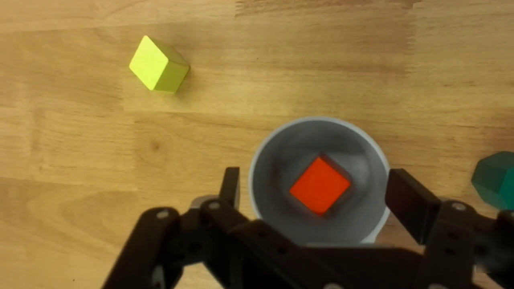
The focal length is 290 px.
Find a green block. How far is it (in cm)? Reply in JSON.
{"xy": [495, 180], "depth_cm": 17.9}
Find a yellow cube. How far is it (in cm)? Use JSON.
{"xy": [158, 66], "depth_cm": 22.3}
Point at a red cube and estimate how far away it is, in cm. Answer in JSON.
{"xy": [321, 185], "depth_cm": 19.9}
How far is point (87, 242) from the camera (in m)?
0.304
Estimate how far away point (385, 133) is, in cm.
21.9
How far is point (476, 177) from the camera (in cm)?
20.2
